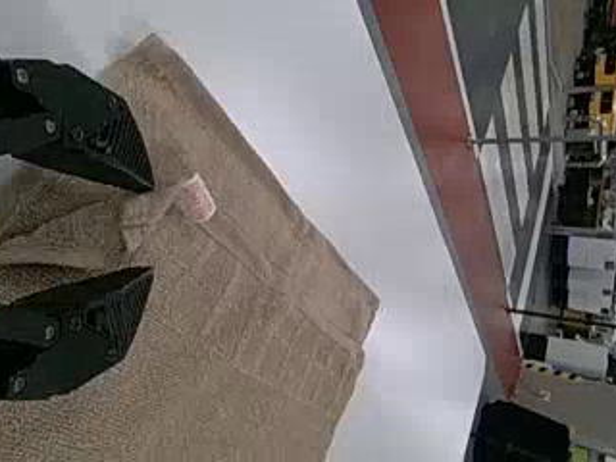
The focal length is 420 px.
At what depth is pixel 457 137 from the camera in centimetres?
306.7

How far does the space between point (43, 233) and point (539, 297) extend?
8004mm

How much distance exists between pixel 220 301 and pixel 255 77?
0.474 feet

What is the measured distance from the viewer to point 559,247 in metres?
7.903

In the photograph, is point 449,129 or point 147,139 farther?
point 449,129

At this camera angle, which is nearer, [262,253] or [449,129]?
[262,253]

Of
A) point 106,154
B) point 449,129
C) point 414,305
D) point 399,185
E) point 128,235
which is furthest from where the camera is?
point 449,129

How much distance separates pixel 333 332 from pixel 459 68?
3094mm

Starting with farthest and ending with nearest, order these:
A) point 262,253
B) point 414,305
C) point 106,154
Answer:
point 414,305, point 262,253, point 106,154

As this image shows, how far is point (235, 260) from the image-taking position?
0.865 ft

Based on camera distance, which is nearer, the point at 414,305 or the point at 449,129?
the point at 414,305

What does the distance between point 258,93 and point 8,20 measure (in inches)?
5.62

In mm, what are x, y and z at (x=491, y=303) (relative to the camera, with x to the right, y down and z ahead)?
(1924, 756, 4411)

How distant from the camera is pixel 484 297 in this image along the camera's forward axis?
4.141 m

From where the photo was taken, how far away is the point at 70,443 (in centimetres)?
18.8

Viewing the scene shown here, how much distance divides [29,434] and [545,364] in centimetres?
717.8

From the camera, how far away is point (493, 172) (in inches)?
156.07

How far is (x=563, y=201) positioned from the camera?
7988 millimetres

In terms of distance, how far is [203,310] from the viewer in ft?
0.809

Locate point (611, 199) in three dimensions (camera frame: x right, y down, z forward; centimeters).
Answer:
(565.0, -59.5, 785.7)

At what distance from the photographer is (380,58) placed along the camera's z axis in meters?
2.049

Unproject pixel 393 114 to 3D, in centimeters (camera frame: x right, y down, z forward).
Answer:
(8.8, -12.0, 43.2)

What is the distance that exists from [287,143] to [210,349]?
5.95 inches
